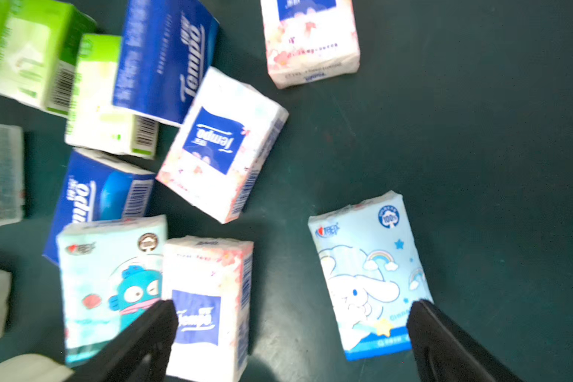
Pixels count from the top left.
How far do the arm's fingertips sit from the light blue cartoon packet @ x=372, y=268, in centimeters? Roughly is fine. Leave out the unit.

6

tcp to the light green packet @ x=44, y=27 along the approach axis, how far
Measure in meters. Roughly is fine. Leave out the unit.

0.15

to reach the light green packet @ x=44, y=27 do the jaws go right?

No

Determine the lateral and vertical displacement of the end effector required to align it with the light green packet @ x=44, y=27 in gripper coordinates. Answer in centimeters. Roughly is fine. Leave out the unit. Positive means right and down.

[-18, -10]

